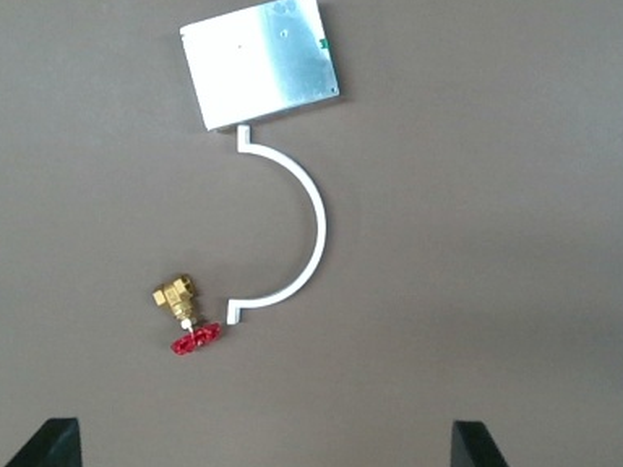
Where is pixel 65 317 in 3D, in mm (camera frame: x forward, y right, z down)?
(663, -260, 88)

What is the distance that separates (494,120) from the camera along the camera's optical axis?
0.61 metres

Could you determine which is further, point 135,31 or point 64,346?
point 64,346

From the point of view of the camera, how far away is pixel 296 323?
25.57 inches

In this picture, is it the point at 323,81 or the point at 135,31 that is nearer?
the point at 323,81

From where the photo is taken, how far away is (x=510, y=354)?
2.106 feet

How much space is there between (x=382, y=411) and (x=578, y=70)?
1.284ft

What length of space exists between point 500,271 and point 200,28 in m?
0.38

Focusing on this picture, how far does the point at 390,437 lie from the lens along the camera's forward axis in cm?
66.0

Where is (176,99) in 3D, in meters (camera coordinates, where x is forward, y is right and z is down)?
(0.627, -0.136, -0.135)

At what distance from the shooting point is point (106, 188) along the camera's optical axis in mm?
642

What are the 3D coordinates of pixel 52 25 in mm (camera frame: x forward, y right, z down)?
(623, -261, -210)

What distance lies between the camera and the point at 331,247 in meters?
0.64

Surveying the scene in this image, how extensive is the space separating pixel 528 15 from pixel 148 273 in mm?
456

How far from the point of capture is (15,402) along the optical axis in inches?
26.70

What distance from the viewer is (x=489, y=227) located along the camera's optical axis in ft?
2.06

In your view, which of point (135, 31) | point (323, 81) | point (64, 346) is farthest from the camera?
point (64, 346)

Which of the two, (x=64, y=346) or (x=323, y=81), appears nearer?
(x=323, y=81)

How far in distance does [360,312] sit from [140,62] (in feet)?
1.10

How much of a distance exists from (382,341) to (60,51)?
0.44 metres

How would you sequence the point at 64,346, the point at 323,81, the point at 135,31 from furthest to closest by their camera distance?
the point at 64,346 → the point at 135,31 → the point at 323,81

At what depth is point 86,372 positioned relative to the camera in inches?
26.36

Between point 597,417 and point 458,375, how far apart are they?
149 millimetres
